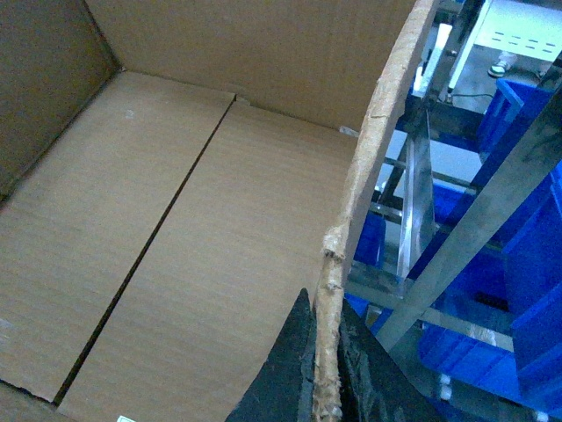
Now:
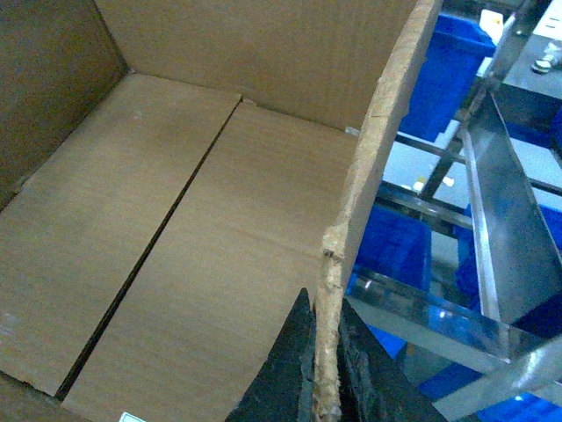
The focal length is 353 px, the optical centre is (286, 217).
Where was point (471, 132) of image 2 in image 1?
[414, 141]
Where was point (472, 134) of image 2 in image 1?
[415, 143]
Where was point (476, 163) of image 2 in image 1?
[414, 167]
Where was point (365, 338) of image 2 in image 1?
on the gripper
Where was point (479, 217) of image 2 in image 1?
[409, 209]
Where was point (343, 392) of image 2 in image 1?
on the gripper
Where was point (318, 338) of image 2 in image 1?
on the gripper
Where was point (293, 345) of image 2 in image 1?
on the gripper
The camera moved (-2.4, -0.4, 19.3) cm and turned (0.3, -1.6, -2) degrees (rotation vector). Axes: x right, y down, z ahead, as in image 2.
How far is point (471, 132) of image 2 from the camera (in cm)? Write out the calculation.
In image 1: (414, 141)
Lens distortion: small
Corrected for the turn = (414, 141) rotated by (-0.3, 1.6, 2) degrees = (428, 147)
Shift in x = 428 − 471 = -43 px
Pixels from centre = 428 − 286 = 142 px
Depth = (focal length × move right − pixels from centre × move ahead) ÷ shift = (353 × (-2.4) − 142 × 19.3) ÷ (-43) = (-847.2 − 2740.6) ÷ (-43) = -3587.8 ÷ (-43) = 83.4 cm
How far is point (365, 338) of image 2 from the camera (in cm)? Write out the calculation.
In image 1: it moves with the camera, so can't triangulate
Depth ≈ 7.5 cm
